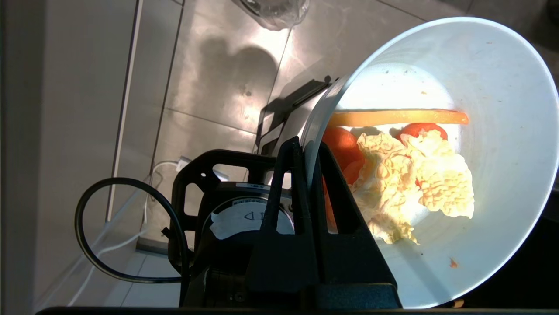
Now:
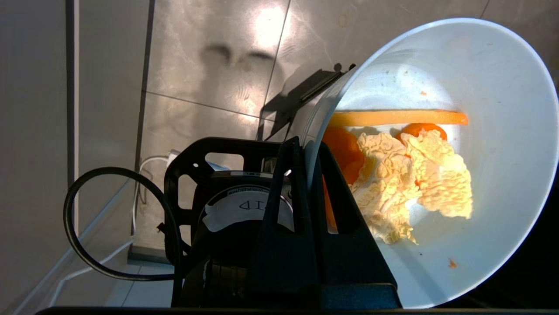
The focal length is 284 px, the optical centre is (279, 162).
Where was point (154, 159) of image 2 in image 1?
[166, 163]
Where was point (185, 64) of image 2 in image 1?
[198, 87]
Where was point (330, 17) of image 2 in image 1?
[320, 56]
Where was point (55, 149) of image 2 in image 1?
[105, 156]
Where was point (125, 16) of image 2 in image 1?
[157, 54]
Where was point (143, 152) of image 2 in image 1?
[156, 157]
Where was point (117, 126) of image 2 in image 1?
[142, 137]
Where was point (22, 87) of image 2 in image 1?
[95, 115]
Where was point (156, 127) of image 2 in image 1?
[169, 137]
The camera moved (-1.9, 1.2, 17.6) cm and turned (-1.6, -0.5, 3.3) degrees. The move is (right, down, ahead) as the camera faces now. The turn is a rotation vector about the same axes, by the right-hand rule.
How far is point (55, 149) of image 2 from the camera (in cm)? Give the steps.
Match in image 1: (105, 156)
Lens distortion: small
Corrected for the turn = (105, 156) rotated by (1.6, 0.5, -3.3) degrees = (108, 158)
Parallax in x = 108 - 55 = 53 px
Pixels from centre = 108 - 279 = -171 px
Depth = (focal length * move right - pixels from centre * move ahead) / parallax = (284 * (-1.9) - (-171) * 17.6) / 53 = (-539.6 - (-3009.6)) / 53 = 2470 / 53 = 46.6 cm
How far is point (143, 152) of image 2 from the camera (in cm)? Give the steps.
Match in image 1: (156, 157)
Lens distortion: small
Corrected for the turn = (156, 157) rotated by (1.6, 0.5, -3.3) degrees = (159, 156)
Parallax in x = 159 - 143 = 16 px
Pixels from centre = 159 - 279 = -120 px
Depth = (focal length * move right - pixels from centre * move ahead) / parallax = (284 * (-1.9) - (-120) * 17.6) / 16 = (-539.6 - (-2112)) / 16 = 1572.4 / 16 = 98.3 cm
